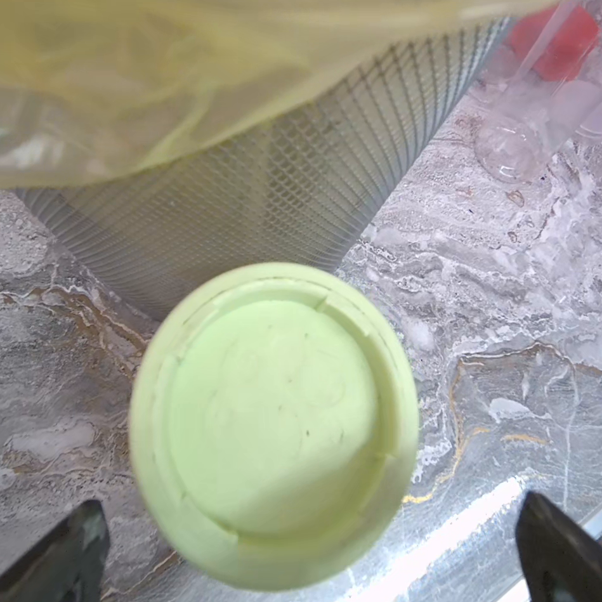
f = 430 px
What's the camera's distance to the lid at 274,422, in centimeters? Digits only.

11.9

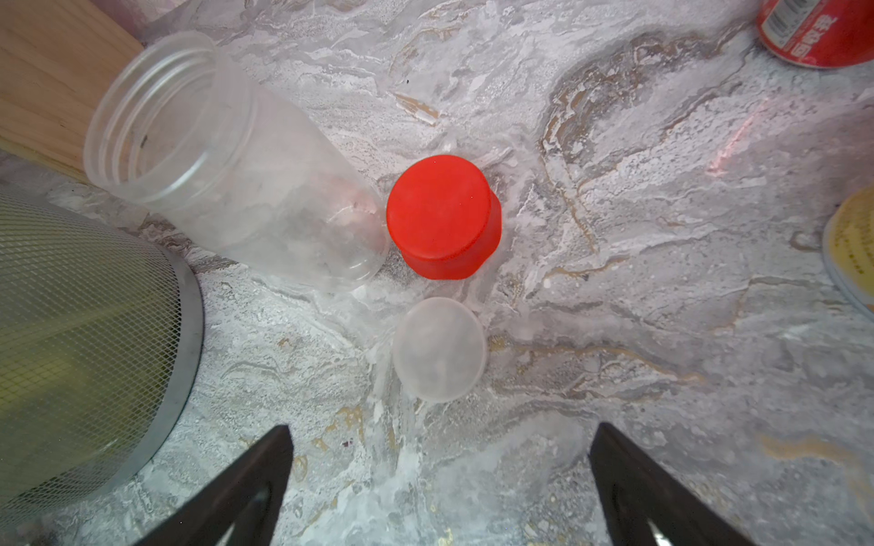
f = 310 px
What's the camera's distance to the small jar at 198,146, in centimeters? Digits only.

9.9

